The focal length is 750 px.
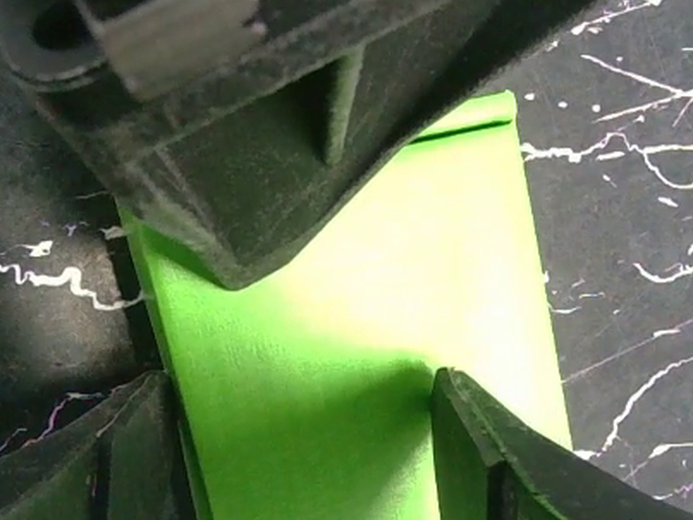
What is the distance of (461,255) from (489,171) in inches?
0.74

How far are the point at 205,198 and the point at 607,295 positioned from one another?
0.470 ft

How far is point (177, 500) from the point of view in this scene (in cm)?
15.4

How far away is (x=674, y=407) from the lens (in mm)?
213

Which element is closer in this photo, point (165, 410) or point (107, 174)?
point (107, 174)

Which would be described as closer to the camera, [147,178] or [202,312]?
[147,178]

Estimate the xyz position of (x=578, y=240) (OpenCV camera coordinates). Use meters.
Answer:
(0.061, -0.005, 0.198)

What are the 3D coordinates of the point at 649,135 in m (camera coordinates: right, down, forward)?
(0.083, -0.034, 0.208)

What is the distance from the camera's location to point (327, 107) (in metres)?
0.082

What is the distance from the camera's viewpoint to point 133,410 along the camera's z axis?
114 mm

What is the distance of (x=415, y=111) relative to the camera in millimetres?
105

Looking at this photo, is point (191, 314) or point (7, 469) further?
point (191, 314)

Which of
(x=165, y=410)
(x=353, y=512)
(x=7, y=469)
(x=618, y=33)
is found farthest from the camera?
(x=618, y=33)

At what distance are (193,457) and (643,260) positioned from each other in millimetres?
137

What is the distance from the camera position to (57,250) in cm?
14.5

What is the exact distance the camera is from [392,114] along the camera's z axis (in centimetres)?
10.3

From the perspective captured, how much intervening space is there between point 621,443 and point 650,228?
6.0cm

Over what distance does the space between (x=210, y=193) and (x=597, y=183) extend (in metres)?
0.139

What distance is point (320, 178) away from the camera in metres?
0.108

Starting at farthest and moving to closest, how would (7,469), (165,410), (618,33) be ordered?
(618,33)
(165,410)
(7,469)

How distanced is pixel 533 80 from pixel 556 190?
28mm

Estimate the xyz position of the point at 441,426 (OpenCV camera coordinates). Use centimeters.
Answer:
(1.4, 2.6, 11.4)

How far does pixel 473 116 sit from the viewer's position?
15.4 cm
